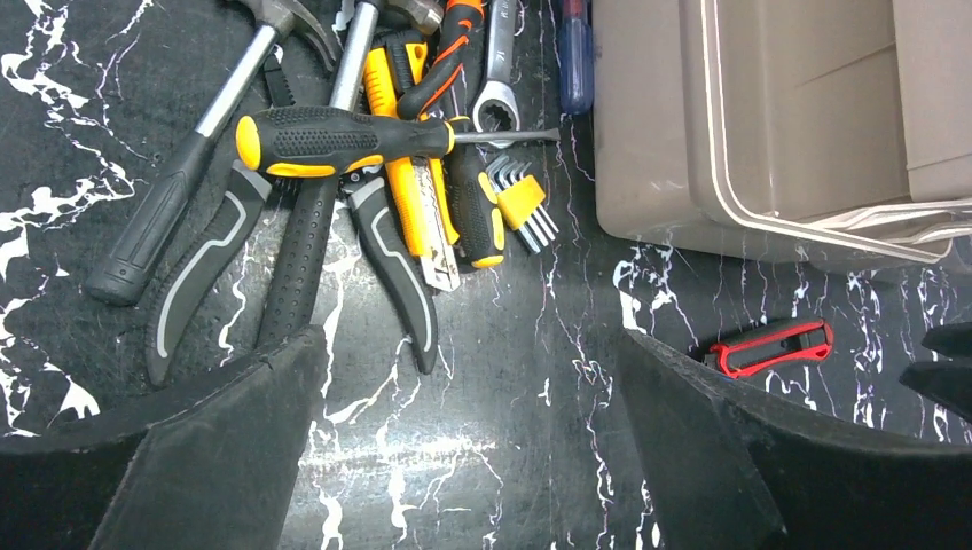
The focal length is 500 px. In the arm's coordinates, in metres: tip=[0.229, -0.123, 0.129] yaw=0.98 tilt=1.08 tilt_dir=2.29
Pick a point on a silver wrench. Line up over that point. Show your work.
Silver wrench: at (498, 96)
Where the gripper would land: (371, 342)
Gap right in the image ~ 0.067 m
Gap up in the image ~ 0.145 m
Image right, in the arm's axes = (cos(yaw), sin(yaw)) = (cos(0.98), sin(0.98)) = (0.557, 0.830)
Image up, in the arm's axes = (-sin(yaw), cos(yaw)) = (-0.830, 0.557)
Move = gap right * image right + gap up * image up = 0.067 * (0.557, 0.830) + 0.145 * (-0.830, 0.557) = (-0.083, 0.136) m
New position = tip + move = (0.229, -0.123) + (-0.083, 0.136) = (0.146, 0.013) m
Distance to move = sqrt((-0.083)**2 + 0.136**2) = 0.159 m
Lined up before the move (within 0.02 m)? 0.159 >= 0.02, so no
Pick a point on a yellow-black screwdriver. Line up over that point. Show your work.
Yellow-black screwdriver: at (298, 142)
Where the gripper would land: (371, 342)
Gap right in the image ~ -0.046 m
Gap up in the image ~ 0.078 m
Image right, in the arm's axes = (cos(yaw), sin(yaw)) = (cos(0.98), sin(0.98)) = (0.557, 0.830)
Image up, in the arm's axes = (-sin(yaw), cos(yaw)) = (-0.830, 0.557)
Move = gap right * image right + gap up * image up = -0.046 * (0.557, 0.830) + 0.078 * (-0.830, 0.557) = (-0.090, 0.005) m
New position = tip + move = (0.229, -0.123) + (-0.090, 0.005) = (0.139, -0.118) m
Distance to move = sqrt((-0.090)**2 + 0.005**2) = 0.090 m
Lined up before the move (within 0.02 m)? 0.090 >= 0.02, so no
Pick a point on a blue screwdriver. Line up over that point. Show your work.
Blue screwdriver: at (575, 37)
Where the gripper would land: (371, 342)
Gap right in the image ~ 0.123 m
Gap up in the image ~ 0.198 m
Image right, in the arm's axes = (cos(yaw), sin(yaw)) = (cos(0.98), sin(0.98)) = (0.557, 0.830)
Image up, in the arm's axes = (-sin(yaw), cos(yaw)) = (-0.830, 0.557)
Move = gap right * image right + gap up * image up = 0.123 * (0.557, 0.830) + 0.198 * (-0.830, 0.557) = (-0.096, 0.212) m
New position = tip + move = (0.229, -0.123) + (-0.096, 0.212) = (0.133, 0.089) m
Distance to move = sqrt((-0.096)**2 + 0.212**2) = 0.233 m
Lined up before the move (within 0.02 m)? 0.233 >= 0.02, so no
